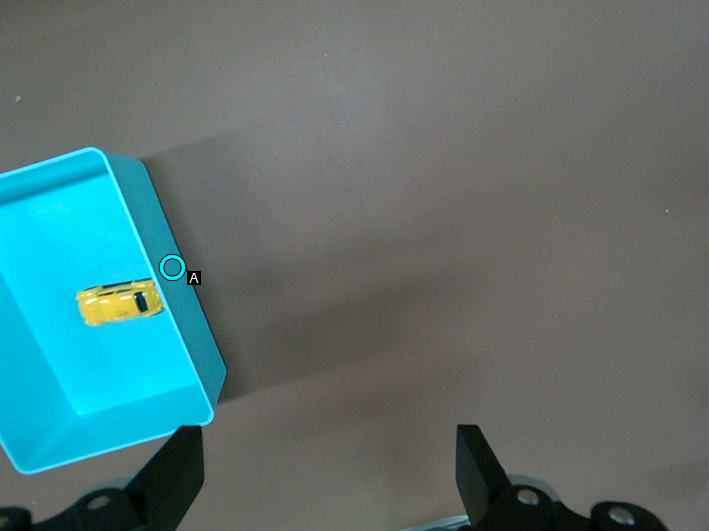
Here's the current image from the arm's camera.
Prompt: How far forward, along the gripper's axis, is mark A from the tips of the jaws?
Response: roughly 334 millimetres

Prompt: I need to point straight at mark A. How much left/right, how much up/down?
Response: 205 millimetres to the left, 37 millimetres up

